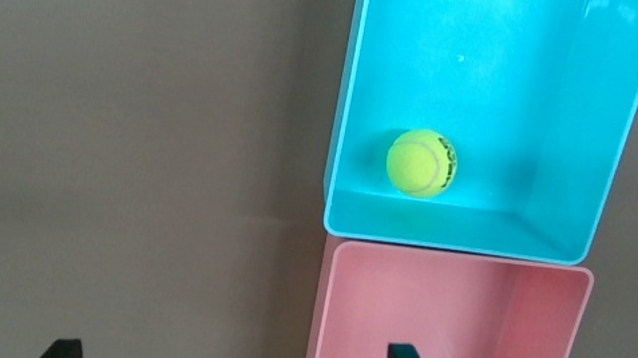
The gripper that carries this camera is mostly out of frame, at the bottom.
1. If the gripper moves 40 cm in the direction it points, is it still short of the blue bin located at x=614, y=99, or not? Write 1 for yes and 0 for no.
0
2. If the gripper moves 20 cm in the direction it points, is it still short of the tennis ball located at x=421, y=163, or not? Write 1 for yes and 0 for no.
1
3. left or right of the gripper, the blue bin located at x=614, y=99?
Easy: right.
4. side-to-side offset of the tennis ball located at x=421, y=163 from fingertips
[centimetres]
Maybe 15.1 cm to the right.
